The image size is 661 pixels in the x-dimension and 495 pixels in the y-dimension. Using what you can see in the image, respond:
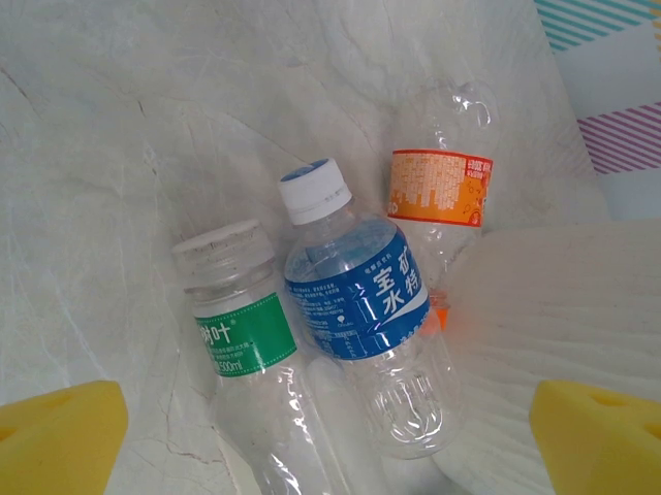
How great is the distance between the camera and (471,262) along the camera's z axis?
29.9 cm

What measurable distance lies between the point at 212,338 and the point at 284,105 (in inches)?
5.03

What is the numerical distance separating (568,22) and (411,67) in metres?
0.239

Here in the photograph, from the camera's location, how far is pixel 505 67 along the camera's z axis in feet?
1.174

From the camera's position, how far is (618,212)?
537 millimetres

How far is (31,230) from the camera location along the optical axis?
150mm

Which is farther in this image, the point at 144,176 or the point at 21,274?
the point at 144,176

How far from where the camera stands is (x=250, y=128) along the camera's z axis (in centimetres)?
20.5

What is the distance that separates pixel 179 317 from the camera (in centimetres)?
18.5

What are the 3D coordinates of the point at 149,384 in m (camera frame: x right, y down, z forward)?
(-0.077, 0.060, 0.178)

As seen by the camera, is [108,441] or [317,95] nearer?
[108,441]

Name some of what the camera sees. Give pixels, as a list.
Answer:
- green-labelled clear bottle [239, 336]

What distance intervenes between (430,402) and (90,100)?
0.205 m

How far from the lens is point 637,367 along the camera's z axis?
18.8cm

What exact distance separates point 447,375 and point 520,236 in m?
0.141

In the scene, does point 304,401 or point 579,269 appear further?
point 579,269

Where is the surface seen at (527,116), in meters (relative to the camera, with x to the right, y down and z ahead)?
(0.194, -0.127, 0.385)

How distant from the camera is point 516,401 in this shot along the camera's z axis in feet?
0.749
